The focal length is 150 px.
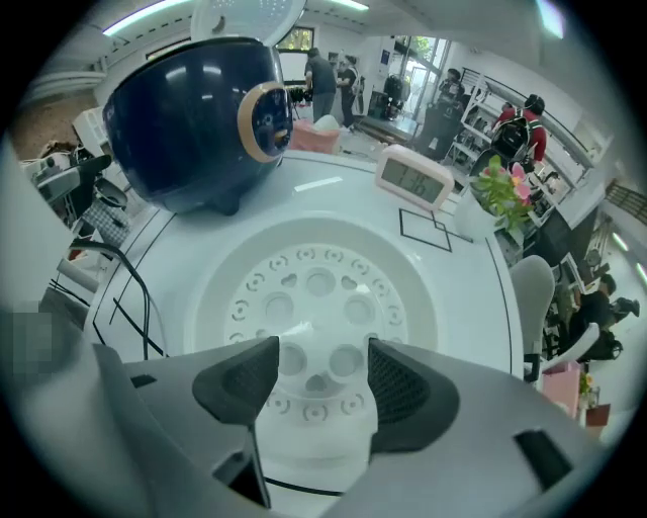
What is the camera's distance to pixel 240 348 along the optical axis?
0.08 meters

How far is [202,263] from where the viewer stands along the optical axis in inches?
6.91

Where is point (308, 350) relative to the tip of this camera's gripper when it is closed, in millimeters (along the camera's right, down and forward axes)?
(-8, 31, 29)

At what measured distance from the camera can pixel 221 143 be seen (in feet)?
0.40

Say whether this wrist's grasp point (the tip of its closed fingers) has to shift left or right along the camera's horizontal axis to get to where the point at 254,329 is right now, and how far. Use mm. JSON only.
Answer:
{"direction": "left", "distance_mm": 62}

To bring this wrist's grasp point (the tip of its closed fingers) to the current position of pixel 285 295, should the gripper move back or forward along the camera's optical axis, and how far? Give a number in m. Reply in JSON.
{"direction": "forward", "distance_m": 0.047}

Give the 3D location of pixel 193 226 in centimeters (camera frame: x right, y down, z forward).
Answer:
(-22.0, -6.4, 20.6)

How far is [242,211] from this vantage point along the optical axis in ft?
0.73

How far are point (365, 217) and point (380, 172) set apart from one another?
0.347 ft

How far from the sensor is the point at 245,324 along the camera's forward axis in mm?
138

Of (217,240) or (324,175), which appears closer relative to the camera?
(217,240)

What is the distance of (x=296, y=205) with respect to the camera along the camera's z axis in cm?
23.3

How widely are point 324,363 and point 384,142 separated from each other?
3.80m

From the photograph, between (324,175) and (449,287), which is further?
(324,175)

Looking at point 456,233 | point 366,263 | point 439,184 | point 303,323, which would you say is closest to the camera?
point 303,323

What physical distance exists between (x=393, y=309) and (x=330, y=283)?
0.244 feet

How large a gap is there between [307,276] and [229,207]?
0.548 feet

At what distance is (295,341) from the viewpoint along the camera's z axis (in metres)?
0.14

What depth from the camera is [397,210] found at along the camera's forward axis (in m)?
0.24

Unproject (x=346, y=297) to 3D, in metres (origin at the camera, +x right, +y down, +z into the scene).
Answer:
(0.023, 0.035, 0.155)

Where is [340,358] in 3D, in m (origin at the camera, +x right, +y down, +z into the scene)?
(0.015, 0.092, 0.134)

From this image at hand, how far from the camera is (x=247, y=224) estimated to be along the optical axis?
21.0 centimetres

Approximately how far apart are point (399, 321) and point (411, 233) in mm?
146

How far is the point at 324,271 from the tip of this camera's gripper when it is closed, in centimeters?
7.6

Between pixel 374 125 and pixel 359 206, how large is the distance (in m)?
4.07

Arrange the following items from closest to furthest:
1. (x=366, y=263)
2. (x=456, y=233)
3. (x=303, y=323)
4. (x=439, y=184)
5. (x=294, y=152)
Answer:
1. (x=303, y=323)
2. (x=366, y=263)
3. (x=439, y=184)
4. (x=456, y=233)
5. (x=294, y=152)

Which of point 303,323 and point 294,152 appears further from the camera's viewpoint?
point 294,152
